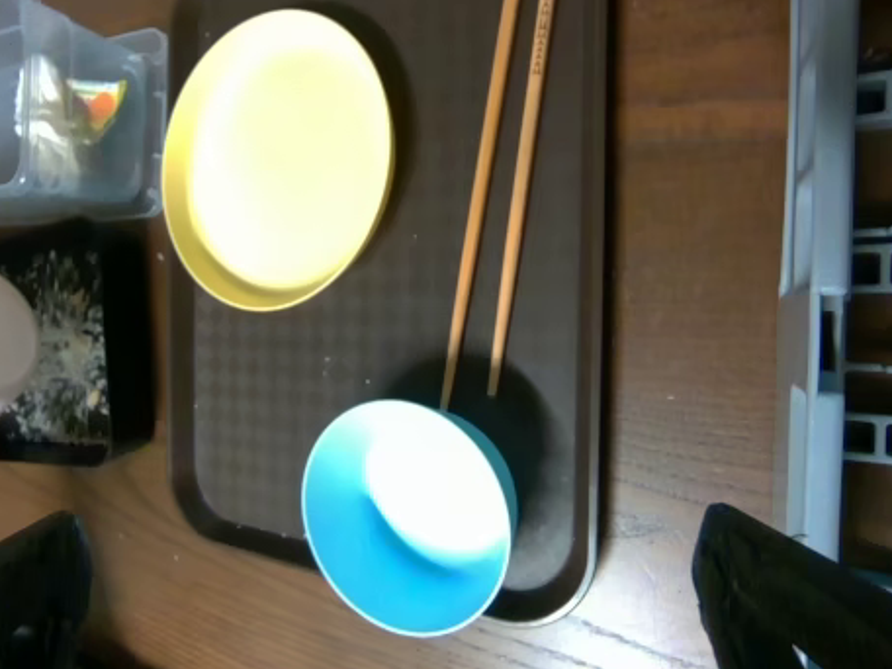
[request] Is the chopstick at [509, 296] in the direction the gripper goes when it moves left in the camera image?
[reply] no
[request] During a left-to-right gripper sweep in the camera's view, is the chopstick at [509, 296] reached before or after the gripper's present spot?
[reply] after
